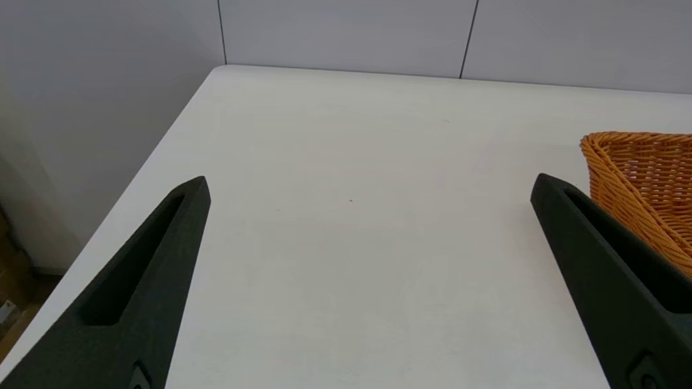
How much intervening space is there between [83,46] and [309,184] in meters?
0.520

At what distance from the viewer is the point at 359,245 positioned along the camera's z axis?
0.405 meters

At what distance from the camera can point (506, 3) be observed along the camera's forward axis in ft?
2.135

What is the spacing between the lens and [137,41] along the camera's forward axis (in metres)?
0.704

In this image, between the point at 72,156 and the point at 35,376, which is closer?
the point at 35,376

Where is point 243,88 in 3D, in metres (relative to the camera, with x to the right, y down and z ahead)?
(-0.154, -0.158, 0.646)

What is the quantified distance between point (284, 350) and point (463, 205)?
25.0 centimetres

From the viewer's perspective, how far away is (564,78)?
2.372 ft

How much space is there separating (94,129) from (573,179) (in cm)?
81.6

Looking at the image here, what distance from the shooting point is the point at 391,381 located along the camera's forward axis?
0.986ft

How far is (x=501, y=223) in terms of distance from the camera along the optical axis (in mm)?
443

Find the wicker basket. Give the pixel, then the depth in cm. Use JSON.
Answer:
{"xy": [679, 202], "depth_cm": 46.3}

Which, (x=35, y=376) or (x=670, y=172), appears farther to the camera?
(x=670, y=172)

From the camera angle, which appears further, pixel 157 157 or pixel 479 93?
pixel 479 93

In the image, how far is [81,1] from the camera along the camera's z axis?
66.9 centimetres

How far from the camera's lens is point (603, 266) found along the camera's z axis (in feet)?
0.298

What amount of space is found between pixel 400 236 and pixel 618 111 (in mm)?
478

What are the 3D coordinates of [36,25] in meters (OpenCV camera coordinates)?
(-0.501, -0.273, 0.698)
